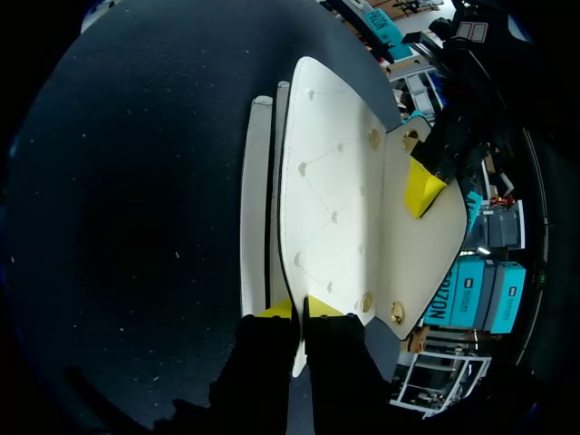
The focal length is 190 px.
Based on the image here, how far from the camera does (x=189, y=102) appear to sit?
0.09 meters

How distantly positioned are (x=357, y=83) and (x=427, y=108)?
2.98 metres

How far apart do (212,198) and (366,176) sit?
0.388ft

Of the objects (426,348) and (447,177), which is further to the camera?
(426,348)

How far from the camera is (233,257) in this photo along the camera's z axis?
11.7 centimetres

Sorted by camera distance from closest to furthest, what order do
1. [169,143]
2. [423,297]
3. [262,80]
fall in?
[169,143] → [423,297] → [262,80]

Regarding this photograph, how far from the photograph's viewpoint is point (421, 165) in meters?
0.10

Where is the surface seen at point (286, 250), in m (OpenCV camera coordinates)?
(-0.007, 0.013, 0.098)

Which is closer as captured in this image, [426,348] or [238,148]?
[238,148]

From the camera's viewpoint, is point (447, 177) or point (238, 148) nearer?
point (447, 177)

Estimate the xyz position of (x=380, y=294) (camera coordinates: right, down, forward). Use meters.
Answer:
(0.077, 0.068, 0.165)

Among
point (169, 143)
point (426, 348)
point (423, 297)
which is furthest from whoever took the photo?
point (426, 348)

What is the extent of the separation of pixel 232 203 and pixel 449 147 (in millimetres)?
142

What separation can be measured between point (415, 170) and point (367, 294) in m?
0.11

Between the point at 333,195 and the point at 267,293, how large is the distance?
0.08 m

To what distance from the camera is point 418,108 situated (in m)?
2.15

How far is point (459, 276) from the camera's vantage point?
680 millimetres

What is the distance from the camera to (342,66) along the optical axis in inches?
9.58

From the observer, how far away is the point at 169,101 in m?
0.08

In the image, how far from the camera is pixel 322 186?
115 mm

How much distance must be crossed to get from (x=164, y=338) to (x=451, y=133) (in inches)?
8.32

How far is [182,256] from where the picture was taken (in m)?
0.09

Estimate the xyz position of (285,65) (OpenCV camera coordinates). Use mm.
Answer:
(-16, -172, 154)
